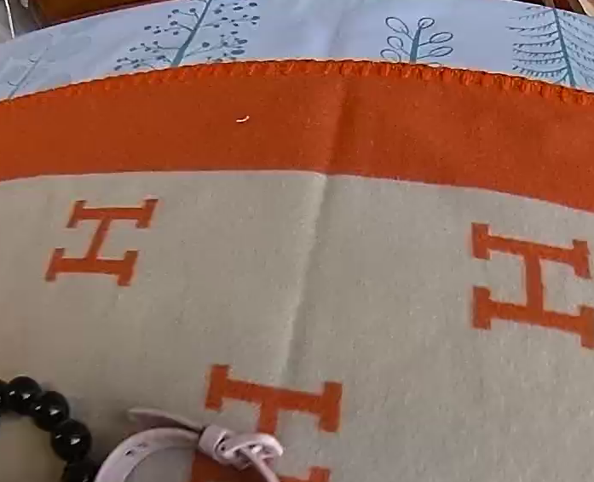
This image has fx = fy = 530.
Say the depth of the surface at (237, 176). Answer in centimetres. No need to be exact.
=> about 22 cm
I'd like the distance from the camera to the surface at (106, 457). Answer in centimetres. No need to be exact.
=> about 16 cm
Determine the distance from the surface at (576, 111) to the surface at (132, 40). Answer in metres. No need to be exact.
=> about 0.26 m
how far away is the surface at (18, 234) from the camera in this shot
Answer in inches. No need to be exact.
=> about 9 in
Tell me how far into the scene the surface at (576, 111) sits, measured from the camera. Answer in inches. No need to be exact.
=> about 8 in
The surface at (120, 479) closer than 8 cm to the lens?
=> no
